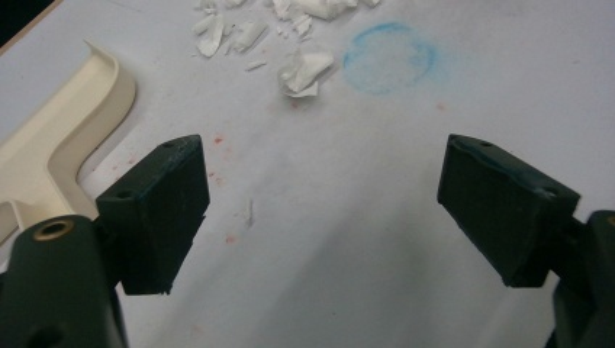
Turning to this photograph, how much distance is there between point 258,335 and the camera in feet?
0.391

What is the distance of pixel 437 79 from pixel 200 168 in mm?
113

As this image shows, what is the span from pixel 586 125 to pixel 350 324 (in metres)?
0.114

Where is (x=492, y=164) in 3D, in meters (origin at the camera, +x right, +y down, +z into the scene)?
(0.046, -0.002, 0.078)

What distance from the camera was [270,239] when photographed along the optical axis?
0.445 feet

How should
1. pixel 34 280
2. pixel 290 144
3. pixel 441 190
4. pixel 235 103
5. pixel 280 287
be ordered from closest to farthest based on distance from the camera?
pixel 34 280, pixel 441 190, pixel 280 287, pixel 290 144, pixel 235 103

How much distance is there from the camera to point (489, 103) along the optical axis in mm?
132

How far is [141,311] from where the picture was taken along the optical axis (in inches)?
5.48

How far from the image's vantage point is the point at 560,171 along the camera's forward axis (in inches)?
4.41

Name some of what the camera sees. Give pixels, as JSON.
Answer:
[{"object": "faint blue ring", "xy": [390, 57]}]

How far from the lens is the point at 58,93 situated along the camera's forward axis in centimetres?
24.7

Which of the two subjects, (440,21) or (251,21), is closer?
(440,21)

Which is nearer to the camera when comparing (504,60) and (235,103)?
(504,60)

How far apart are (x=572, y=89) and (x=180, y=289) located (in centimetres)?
18.2

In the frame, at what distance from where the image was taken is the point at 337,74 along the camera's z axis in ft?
0.549

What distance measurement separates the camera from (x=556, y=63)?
0.429ft

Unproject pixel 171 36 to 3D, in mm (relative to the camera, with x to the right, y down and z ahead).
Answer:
(-104, -105, 239)
